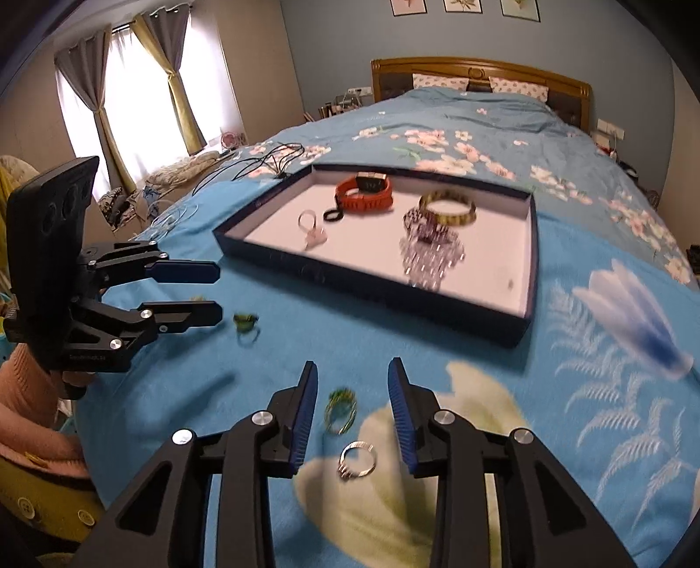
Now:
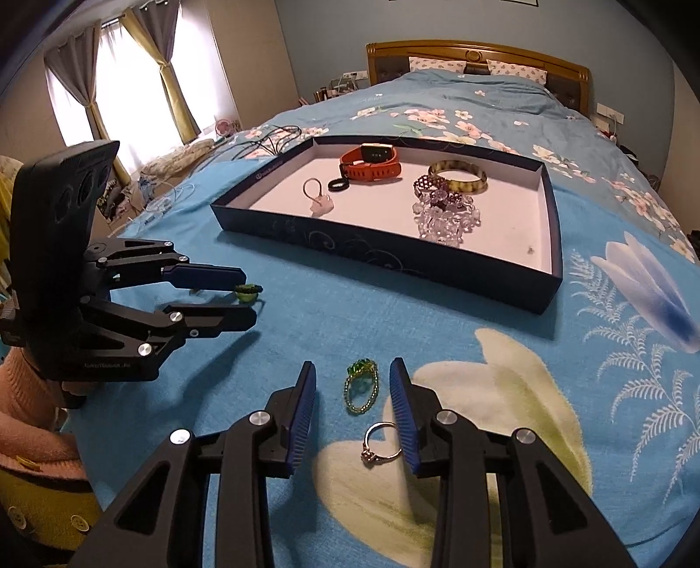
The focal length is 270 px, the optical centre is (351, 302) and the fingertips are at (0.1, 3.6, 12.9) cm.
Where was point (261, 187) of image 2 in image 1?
[260, 214]
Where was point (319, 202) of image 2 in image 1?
[313, 234]
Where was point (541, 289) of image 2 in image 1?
[513, 325]
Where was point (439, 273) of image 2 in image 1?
[417, 310]
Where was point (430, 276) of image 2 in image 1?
[410, 312]
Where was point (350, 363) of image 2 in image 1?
[332, 390]
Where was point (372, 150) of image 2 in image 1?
[366, 180]
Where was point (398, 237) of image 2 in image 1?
[382, 277]
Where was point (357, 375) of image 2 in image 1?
[337, 401]
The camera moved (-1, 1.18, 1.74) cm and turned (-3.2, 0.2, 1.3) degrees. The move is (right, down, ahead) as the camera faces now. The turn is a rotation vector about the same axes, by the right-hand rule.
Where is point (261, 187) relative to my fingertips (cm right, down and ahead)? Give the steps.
Same point in image 1: (260, 214)
Lens distortion: too large to triangulate
Depth ~ 28.1 cm
Right of the camera ~ -10.5 cm
Down from the camera ~ -13.5 cm
From the fingertips = (right, down, depth) - fingertips = (-10.5, -13.5, 28.1) - (0.1, 3.6, 12.9) = (-10.6, -17.1, 15.2) cm
Would closing now pinch that exact spot? no
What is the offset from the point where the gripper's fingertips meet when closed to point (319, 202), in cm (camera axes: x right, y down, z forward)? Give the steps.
Same point in image 1: (313, 234)
Lens distortion: too large to triangulate
Depth ~ 23.0 cm
Right of the camera ~ -2.9 cm
Down from the camera ~ -9.0 cm
From the fingertips = (right, down, depth) - fingertips = (-2.9, -9.0, 23.0) - (0.1, 3.6, 12.9) = (-3.0, -12.6, 10.1) cm
Would closing now pinch that exact spot? no
